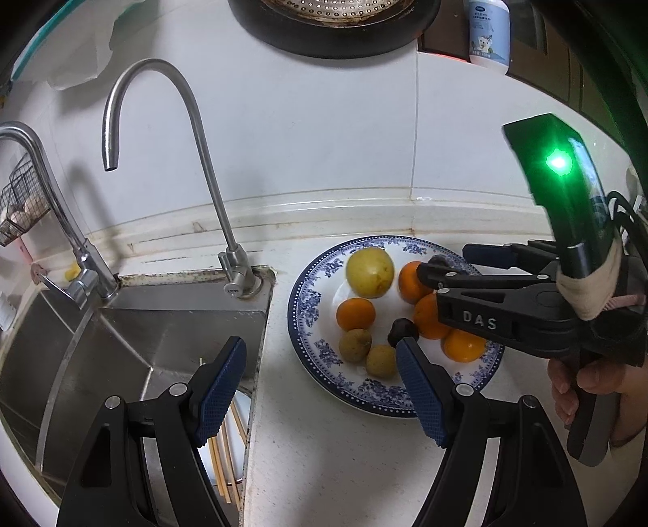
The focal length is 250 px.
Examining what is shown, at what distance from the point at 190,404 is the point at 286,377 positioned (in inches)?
5.40

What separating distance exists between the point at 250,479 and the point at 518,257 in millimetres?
263

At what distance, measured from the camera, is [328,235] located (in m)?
0.337

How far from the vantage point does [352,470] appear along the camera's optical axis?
13.5 cm

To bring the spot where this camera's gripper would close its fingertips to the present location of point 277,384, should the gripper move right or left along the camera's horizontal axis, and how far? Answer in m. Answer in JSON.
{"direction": "left", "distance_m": 0.036}

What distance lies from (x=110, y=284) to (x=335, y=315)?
1.214 ft

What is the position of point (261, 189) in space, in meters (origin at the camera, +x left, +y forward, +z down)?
(0.078, 0.308, -0.112)

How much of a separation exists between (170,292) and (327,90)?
1.069ft

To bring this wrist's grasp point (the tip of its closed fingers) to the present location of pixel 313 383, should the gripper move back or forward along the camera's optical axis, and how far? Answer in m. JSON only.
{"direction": "forward", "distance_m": 0.061}

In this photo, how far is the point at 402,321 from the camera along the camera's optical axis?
200 millimetres

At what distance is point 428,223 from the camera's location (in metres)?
0.322

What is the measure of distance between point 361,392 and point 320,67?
315mm

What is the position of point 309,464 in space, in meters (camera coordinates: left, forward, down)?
(0.008, 0.141, 0.137)

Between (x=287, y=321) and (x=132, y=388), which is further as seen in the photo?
(x=132, y=388)

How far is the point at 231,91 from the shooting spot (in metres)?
0.214

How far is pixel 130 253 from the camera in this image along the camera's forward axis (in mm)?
354

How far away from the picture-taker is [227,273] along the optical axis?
0.791ft

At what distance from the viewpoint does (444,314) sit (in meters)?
0.123

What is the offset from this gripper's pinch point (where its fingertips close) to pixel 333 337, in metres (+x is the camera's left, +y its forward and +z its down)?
(-0.012, 0.085, 0.020)

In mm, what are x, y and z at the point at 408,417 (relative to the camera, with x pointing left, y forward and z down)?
(-63, 149, 102)

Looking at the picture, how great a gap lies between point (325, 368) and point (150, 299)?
27.5 cm

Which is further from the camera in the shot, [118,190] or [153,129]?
[118,190]

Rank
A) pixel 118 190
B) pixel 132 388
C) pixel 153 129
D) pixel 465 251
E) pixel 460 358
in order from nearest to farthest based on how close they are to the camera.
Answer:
pixel 460 358
pixel 465 251
pixel 153 129
pixel 118 190
pixel 132 388

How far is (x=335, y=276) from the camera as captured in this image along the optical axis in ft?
0.880

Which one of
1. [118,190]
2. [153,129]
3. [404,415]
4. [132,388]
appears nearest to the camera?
[404,415]

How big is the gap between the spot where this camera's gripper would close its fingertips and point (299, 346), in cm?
7.8

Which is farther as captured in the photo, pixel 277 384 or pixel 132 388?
pixel 132 388
